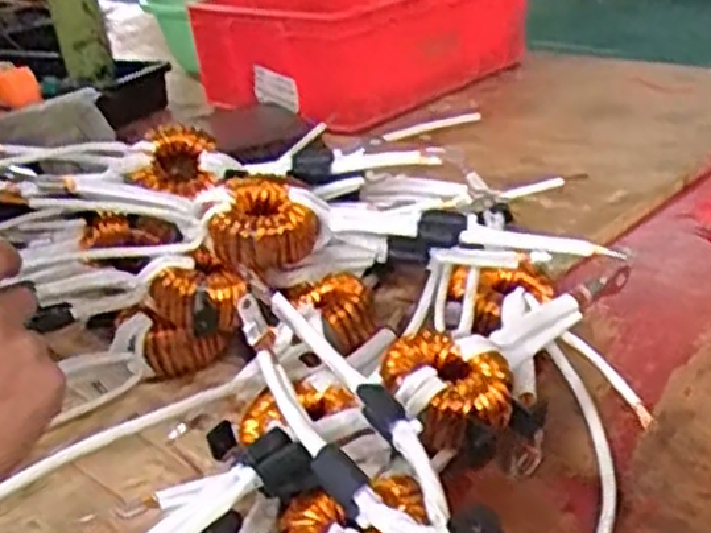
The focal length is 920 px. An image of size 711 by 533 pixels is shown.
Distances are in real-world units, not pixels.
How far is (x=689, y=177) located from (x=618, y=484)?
18.71 inches

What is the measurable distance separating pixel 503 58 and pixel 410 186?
0.637 m

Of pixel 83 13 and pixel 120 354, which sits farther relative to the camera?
pixel 83 13

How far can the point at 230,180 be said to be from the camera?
682 millimetres

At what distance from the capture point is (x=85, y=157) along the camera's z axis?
774mm

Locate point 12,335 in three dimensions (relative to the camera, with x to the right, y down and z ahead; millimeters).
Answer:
(-185, 37, 500)

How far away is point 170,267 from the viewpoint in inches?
25.19

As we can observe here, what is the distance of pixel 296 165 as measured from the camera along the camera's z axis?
2.441ft

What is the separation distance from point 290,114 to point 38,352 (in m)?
0.783

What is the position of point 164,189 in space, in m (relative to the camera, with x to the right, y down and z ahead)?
(-0.149, -0.060, 0.726)

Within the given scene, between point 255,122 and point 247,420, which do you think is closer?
point 247,420

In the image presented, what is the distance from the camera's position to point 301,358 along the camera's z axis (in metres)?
0.616

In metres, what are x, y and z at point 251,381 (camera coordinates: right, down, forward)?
(-0.060, 0.067, 0.532)

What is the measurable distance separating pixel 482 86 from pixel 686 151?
35.0cm

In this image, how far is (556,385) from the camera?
1.996 ft

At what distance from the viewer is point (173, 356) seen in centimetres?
66.6

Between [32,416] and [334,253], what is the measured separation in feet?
0.854

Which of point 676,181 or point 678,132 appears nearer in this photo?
point 676,181

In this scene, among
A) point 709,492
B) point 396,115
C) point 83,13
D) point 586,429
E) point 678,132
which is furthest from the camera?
point 83,13

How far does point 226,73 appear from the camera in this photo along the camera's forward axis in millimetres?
1253

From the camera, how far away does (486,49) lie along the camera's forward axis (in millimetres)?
1289

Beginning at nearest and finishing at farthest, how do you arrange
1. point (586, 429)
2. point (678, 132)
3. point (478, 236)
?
point (586, 429) → point (478, 236) → point (678, 132)

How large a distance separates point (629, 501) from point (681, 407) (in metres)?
0.106
